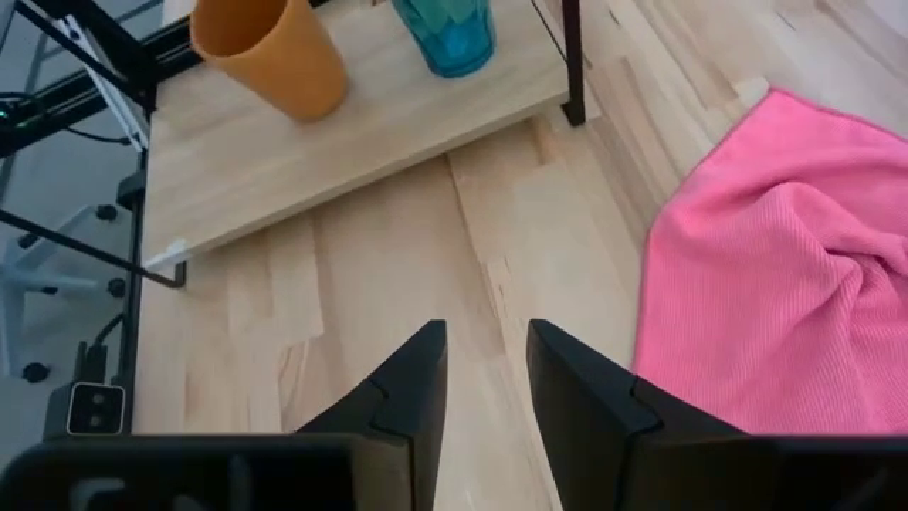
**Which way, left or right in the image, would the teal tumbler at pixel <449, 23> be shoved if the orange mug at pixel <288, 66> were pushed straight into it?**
right

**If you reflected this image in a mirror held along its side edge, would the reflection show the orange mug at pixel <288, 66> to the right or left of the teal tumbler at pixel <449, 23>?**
right

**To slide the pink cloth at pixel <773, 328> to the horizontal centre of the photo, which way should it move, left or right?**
left

